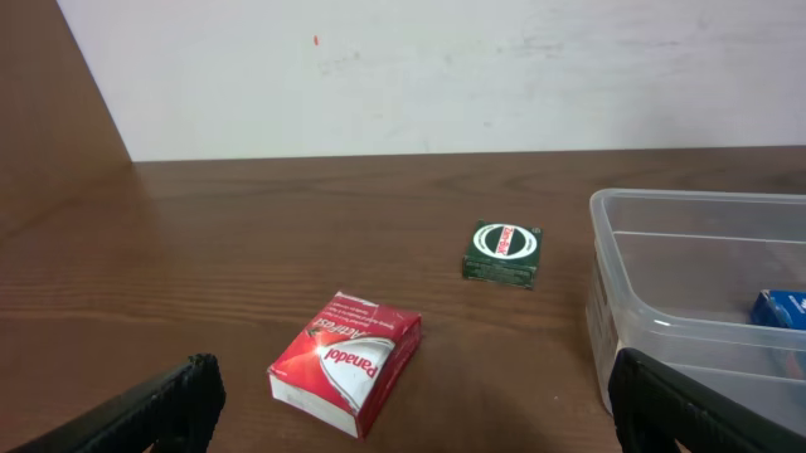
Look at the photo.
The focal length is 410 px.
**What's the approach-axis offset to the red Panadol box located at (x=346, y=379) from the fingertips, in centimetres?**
11.1

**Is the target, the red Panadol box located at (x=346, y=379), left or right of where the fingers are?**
left

